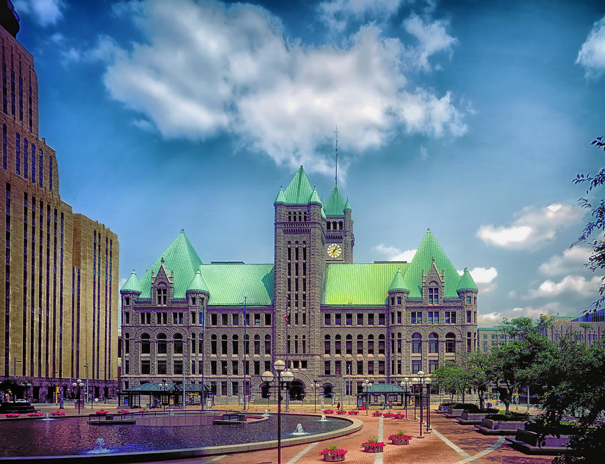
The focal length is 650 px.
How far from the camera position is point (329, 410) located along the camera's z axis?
77562 millimetres

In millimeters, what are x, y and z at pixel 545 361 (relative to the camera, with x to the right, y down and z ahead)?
(16039, 8563, 42906)

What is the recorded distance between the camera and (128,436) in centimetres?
4316

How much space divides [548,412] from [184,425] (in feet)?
135

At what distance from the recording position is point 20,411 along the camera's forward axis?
7412 cm

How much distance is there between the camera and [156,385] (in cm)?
7444

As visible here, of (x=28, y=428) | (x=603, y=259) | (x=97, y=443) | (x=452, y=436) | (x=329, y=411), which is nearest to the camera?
(x=603, y=259)

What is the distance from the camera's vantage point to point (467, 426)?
51906mm

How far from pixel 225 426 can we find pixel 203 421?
577cm

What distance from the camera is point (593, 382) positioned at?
19906 mm

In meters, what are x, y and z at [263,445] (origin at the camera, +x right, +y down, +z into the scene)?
(-2.13, 11.58, 35.22)

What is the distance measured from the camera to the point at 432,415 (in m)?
68.9

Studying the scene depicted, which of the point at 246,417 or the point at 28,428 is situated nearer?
the point at 28,428

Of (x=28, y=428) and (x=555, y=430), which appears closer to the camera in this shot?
(x=555, y=430)

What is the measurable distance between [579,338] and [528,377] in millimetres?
8879

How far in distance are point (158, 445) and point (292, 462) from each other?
33.8 ft

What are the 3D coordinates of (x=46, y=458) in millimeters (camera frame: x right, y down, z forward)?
(-11434, 10100, 28984)

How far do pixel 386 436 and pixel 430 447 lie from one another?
275 inches

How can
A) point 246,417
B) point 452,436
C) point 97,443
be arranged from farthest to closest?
point 246,417
point 452,436
point 97,443

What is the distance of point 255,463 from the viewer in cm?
3006

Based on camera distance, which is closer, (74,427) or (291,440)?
(291,440)

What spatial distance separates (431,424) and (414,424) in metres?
1.51

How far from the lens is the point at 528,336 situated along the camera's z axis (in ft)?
164
